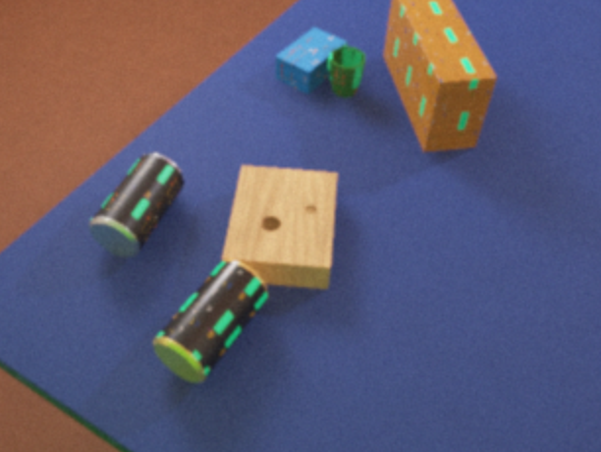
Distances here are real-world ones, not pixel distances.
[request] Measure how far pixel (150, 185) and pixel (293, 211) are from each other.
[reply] approximately 175 millimeters
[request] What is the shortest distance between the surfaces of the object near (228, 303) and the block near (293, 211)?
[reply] approximately 7 millimeters
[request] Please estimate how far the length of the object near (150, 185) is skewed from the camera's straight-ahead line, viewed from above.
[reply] approximately 19 degrees
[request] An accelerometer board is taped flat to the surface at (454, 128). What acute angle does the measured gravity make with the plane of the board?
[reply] approximately 0 degrees
